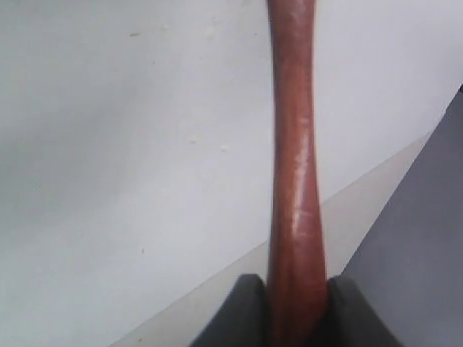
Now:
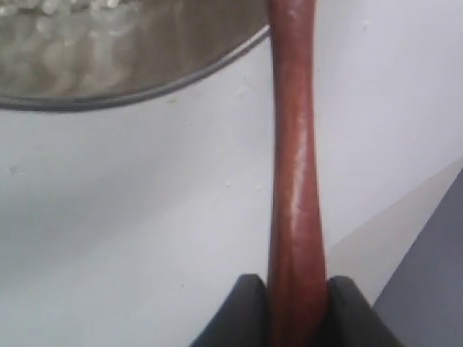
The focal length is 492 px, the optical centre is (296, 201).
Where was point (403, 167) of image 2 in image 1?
[366, 141]
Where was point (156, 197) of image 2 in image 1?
[118, 148]
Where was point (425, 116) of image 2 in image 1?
[389, 88]
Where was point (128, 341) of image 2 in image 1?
[85, 308]
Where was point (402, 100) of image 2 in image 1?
[368, 68]
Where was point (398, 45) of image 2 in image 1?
[367, 7]
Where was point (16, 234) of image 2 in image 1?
out of view
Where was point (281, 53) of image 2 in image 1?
moved
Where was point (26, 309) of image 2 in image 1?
out of view
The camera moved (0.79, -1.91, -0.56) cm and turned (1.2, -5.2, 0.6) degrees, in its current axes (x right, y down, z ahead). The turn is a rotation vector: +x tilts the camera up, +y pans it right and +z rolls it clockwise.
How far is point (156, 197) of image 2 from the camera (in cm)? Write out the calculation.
Match in image 1: (118, 148)
Lens distortion: small
With the camera's turn undone = (118, 148) rotated by (-1.2, 5.2, -0.6) degrees = (167, 161)
Parallax in y = 161 - 197 = -36 px
Pixels from centre = 161 - 201 = -40 px
Depth = (focal length · move down - pixels from centre · move ahead) / parallax = (492 · (-1.91) - (-40) · (-0.56)) / (-36) = (-939.72 - 22.4) / (-36) = -962.12 / (-36) = 26.7 cm
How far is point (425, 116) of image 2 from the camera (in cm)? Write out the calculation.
Match in image 1: (389, 88)
Lens distortion: small
With the camera's turn undone = (389, 88) rotated by (-1.2, 5.2, -0.6) degrees = (434, 95)
Parallax in y = 95 - 116 = -21 px
Pixels from centre = 95 - 201 = -106 px
Depth = (focal length · move down - pixels from centre · move ahead) / parallax = (492 · (-1.91) - (-106) · (-0.56)) / (-21) = (-939.72 - 59.36) / (-21) = -999.08 / (-21) = 47.6 cm
